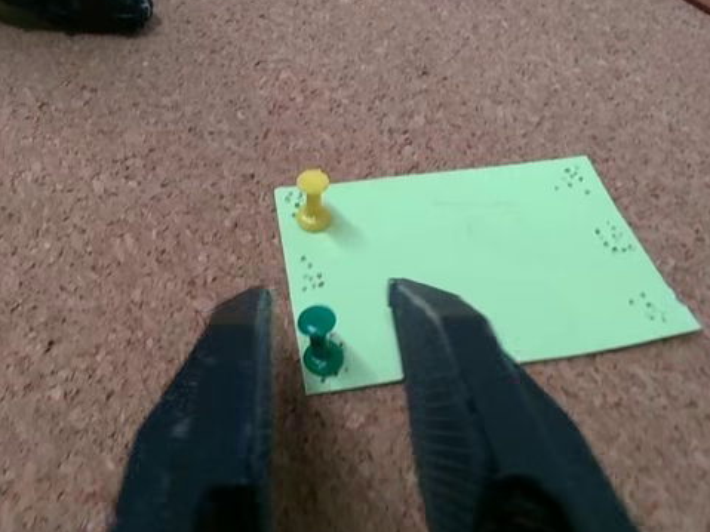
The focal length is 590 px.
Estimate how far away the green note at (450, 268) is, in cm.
12.6
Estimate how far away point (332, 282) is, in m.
0.12
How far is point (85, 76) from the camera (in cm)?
16.4
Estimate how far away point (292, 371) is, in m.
0.11
